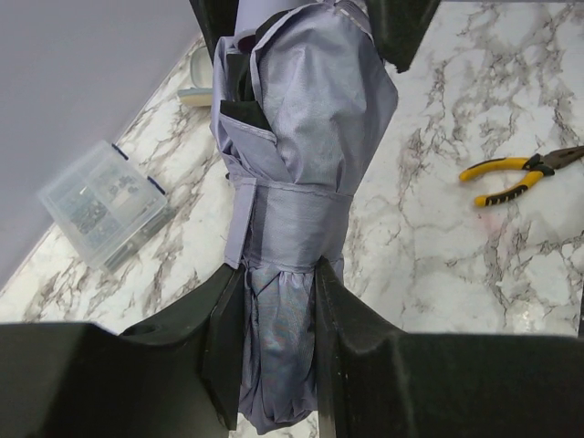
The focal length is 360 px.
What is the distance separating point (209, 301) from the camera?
0.305ft

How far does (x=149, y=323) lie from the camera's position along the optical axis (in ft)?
0.25

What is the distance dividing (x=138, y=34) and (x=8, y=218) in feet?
1.26

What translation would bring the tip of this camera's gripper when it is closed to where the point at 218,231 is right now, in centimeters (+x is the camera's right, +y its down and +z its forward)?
(-9.8, -0.8, 34.4)

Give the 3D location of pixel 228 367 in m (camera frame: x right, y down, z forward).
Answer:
(-0.017, 0.036, 0.090)

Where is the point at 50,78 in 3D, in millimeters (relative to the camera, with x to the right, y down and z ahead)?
(-369, -218, 534)

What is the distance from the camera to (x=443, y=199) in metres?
0.44

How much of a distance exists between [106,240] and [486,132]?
531 mm

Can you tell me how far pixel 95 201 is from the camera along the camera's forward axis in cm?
52.8

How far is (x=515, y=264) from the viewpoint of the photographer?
38.1cm

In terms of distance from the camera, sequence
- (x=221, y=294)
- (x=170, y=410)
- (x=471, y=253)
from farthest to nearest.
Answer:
(x=471, y=253)
(x=221, y=294)
(x=170, y=410)

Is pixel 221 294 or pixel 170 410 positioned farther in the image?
pixel 221 294

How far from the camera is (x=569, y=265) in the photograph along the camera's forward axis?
1.207 ft

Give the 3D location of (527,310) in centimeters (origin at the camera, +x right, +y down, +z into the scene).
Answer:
(23.5, 8.8, 35.6)

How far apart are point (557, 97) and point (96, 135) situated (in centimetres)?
71.5

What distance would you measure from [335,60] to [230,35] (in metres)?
0.08

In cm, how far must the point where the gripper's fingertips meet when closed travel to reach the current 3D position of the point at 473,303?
30.3

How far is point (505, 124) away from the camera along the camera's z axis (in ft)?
1.54

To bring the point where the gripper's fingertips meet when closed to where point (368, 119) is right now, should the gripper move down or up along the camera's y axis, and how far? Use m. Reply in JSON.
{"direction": "up", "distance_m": 0.054}

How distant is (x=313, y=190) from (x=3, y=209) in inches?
23.36

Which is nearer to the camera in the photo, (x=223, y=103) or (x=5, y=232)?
(x=223, y=103)

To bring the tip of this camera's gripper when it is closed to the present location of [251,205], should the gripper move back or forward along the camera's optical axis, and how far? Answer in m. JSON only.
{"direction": "back", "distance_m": 0.031}

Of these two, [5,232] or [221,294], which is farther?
[5,232]

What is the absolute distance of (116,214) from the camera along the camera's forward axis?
1.665 feet

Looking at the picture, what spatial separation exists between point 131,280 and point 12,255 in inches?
8.83

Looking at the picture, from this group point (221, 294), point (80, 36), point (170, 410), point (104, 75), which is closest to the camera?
point (170, 410)

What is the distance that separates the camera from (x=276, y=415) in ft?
0.39
